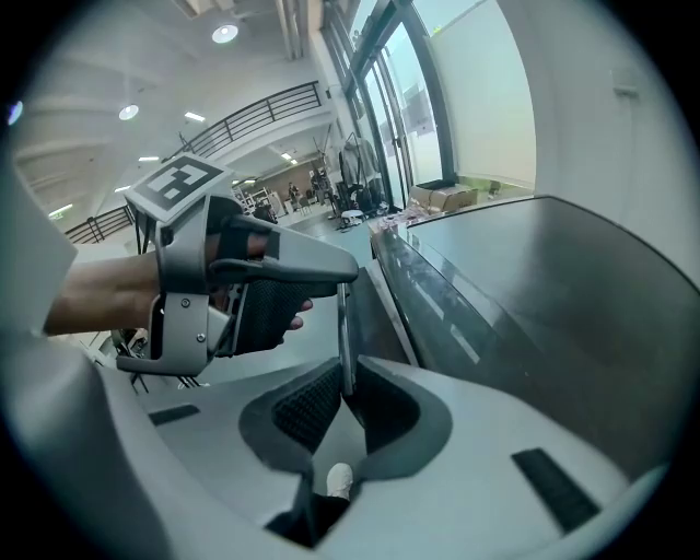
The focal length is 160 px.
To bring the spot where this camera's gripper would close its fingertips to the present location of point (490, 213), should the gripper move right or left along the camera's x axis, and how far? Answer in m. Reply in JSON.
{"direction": "right", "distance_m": 0.229}

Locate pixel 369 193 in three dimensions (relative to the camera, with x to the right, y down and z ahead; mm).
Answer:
(346, -1467, 2689)

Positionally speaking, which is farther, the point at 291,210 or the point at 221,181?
the point at 291,210

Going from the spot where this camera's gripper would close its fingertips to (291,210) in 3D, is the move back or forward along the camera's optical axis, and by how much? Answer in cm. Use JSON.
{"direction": "forward", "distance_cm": 448.3}

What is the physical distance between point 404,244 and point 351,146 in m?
3.000

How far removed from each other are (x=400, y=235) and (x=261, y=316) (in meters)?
0.188

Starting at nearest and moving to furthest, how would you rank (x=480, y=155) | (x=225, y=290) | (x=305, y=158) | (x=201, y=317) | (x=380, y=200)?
(x=201, y=317)
(x=225, y=290)
(x=480, y=155)
(x=380, y=200)
(x=305, y=158)

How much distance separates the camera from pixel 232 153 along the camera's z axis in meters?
3.189

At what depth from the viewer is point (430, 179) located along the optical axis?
1.548 m

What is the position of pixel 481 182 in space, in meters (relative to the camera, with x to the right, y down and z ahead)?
(1.003, -0.719, 0.946)

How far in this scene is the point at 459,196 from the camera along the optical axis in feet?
2.808

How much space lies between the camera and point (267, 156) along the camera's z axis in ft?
12.994

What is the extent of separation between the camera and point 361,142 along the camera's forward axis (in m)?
2.284

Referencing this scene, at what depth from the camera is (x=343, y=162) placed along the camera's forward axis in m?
2.558

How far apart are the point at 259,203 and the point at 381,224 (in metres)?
4.700

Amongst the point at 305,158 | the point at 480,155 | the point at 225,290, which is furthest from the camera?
the point at 305,158

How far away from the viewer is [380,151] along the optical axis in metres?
2.306

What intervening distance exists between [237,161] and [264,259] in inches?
216.48

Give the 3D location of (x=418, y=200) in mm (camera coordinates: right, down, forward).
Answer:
(526, -581, 1138)

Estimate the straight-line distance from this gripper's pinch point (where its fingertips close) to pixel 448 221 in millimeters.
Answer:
231

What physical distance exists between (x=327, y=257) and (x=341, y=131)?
4314 millimetres

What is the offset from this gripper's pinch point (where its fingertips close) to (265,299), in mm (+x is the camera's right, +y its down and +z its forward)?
(-70, -33, 34)

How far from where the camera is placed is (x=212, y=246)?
0.091 metres

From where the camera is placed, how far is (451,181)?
3.302 ft

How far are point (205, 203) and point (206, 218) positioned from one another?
0.40 inches

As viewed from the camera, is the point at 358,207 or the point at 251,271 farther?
the point at 358,207
